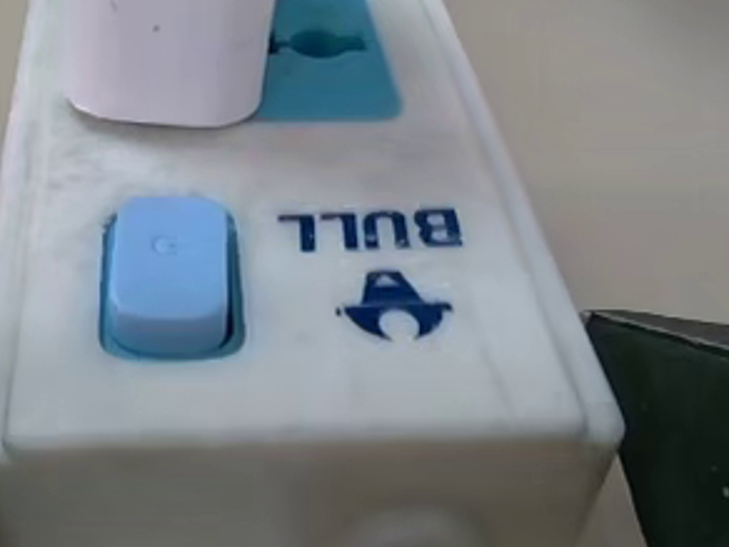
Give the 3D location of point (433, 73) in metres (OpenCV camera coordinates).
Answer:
(0.008, -0.023, 0.114)

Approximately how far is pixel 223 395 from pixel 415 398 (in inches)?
0.61

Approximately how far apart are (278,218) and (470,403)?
2.6cm

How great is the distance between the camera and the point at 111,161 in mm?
97

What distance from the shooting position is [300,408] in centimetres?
7.9

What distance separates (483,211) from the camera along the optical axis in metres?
0.098

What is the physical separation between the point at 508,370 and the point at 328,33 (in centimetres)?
5.0

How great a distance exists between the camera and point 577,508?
0.283ft

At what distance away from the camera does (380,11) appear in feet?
0.403

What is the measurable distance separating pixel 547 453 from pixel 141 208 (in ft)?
0.133

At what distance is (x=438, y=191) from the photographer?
3.90 inches

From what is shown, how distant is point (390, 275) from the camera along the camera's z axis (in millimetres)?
90

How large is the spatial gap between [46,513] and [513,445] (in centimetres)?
3.8

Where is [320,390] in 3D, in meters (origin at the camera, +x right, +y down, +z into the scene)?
(-0.004, 0.009, 0.081)

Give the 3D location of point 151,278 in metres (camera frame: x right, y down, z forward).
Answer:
(-0.018, 0.000, 0.083)

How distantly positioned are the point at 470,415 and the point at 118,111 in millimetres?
46

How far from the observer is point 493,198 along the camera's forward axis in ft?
0.329

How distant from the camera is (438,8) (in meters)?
0.125
